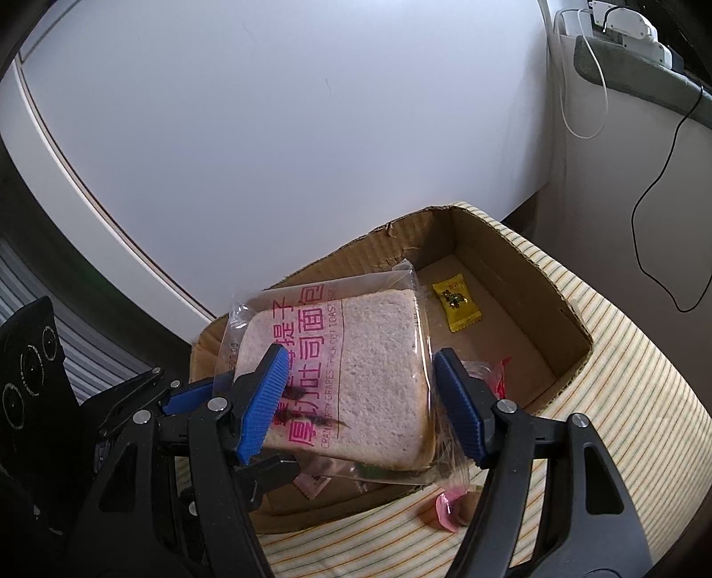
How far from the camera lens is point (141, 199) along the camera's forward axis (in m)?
0.157

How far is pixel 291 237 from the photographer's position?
255 millimetres

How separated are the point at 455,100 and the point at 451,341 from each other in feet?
0.843

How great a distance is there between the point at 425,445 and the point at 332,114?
0.778ft

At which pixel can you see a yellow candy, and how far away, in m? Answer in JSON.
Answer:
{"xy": [456, 303], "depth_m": 0.213}

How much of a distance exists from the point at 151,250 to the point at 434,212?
9.60 inches

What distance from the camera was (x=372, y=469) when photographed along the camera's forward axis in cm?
9.1

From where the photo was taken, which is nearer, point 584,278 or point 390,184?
point 390,184

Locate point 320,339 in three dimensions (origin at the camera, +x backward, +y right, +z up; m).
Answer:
(-0.116, -0.016, -0.025)

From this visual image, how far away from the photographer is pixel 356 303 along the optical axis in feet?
0.377

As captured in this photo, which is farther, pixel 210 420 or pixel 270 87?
pixel 270 87

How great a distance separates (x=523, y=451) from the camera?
5.1cm

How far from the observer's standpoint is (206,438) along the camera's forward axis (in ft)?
0.183

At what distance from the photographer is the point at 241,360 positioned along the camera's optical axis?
13.3 cm

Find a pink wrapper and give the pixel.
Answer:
[447,511]

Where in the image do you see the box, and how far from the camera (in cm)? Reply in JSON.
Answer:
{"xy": [525, 267], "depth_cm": 15.7}

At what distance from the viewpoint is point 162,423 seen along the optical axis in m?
0.062

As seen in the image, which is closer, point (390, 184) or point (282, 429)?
point (282, 429)

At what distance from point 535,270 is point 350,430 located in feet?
0.471

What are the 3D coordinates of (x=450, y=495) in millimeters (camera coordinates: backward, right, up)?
(-132, 61, -141)
